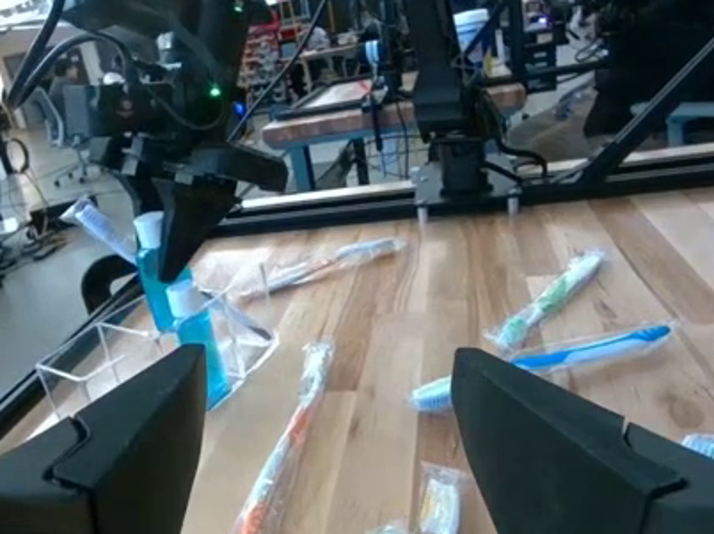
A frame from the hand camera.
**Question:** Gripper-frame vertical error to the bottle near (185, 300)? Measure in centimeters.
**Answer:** Go 9.6 cm down.

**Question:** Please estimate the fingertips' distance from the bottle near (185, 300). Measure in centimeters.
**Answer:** 30.9 cm in a straight line.

